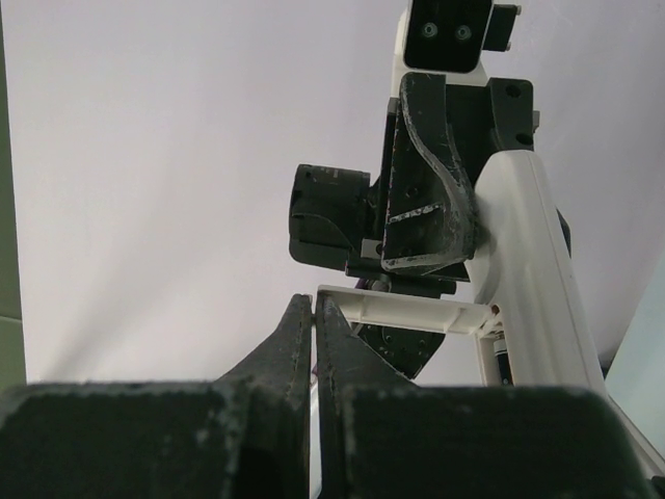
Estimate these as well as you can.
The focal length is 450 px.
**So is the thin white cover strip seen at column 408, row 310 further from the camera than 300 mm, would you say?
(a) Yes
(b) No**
(b) No

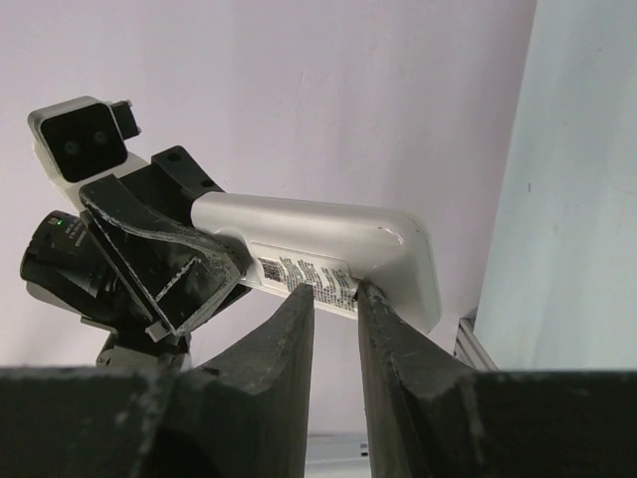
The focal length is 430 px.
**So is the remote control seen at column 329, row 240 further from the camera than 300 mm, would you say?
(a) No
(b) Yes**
(a) No

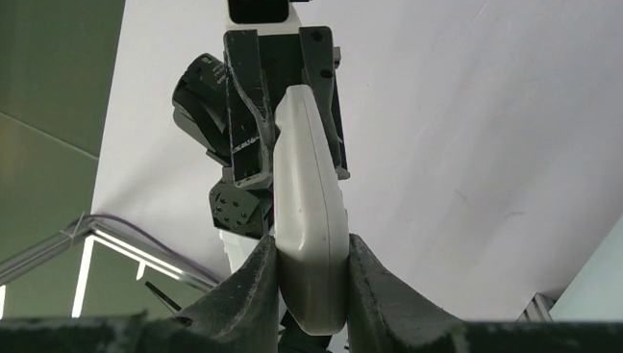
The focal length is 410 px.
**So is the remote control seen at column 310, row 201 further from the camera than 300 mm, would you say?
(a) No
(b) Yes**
(a) No

